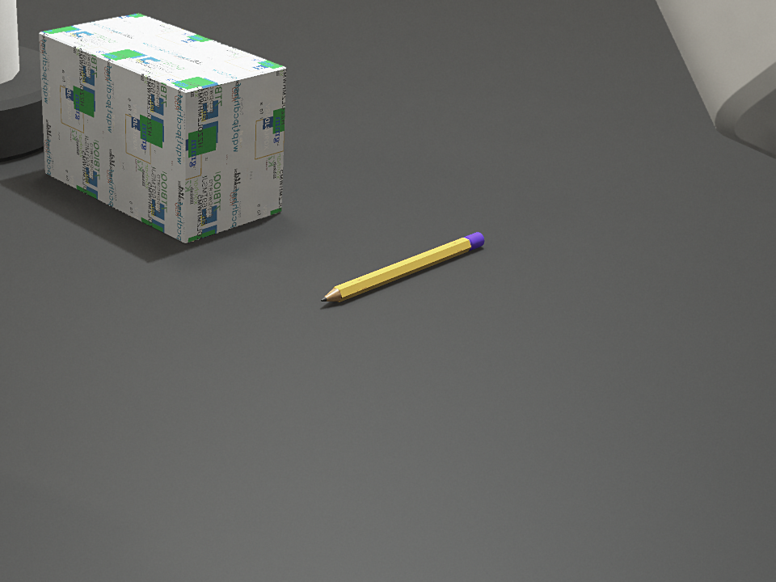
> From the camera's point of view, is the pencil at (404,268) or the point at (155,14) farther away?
The farther one is the point at (155,14).
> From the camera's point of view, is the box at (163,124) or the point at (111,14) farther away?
The farther one is the point at (111,14).
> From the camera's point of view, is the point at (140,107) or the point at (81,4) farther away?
The farther one is the point at (81,4).
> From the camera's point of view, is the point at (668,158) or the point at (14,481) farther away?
The farther one is the point at (668,158).
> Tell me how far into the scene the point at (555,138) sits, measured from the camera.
88.3 cm from the camera.
